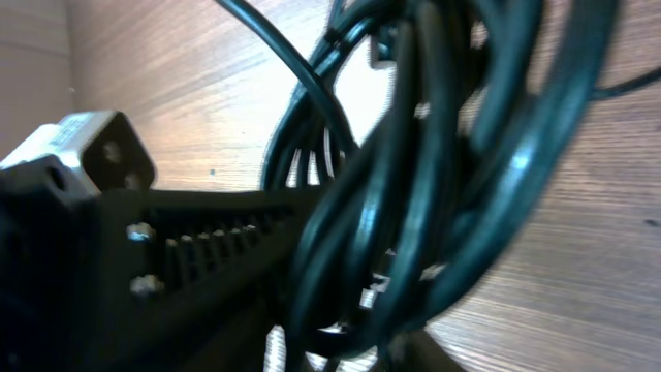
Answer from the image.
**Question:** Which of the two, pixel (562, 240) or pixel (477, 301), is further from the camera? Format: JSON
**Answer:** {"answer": "pixel (477, 301)"}

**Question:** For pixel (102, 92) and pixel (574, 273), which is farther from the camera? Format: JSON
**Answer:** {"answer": "pixel (102, 92)"}

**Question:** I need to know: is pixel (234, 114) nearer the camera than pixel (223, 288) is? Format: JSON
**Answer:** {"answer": false}

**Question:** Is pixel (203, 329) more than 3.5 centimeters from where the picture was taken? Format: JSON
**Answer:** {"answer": true}

